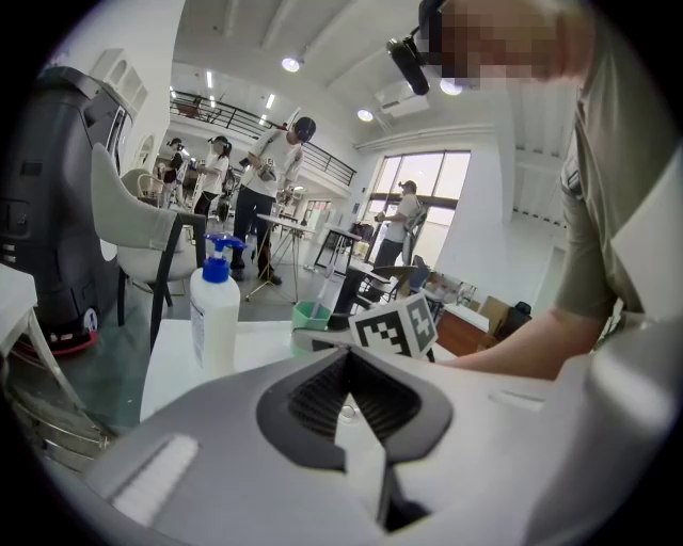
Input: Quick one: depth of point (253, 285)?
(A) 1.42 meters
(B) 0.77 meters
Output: A
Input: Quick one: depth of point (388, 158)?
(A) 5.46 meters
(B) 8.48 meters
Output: A
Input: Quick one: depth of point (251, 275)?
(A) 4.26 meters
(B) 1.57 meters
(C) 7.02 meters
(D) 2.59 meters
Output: B
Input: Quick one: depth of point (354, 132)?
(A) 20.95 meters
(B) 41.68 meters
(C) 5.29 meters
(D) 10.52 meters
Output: C
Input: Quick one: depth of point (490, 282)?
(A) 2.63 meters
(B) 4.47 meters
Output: A
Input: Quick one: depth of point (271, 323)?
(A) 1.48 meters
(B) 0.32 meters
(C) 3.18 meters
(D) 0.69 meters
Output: B
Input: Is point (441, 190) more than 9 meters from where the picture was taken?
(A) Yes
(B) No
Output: B
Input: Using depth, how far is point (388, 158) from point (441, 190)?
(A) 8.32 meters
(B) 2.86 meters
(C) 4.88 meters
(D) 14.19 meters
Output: B
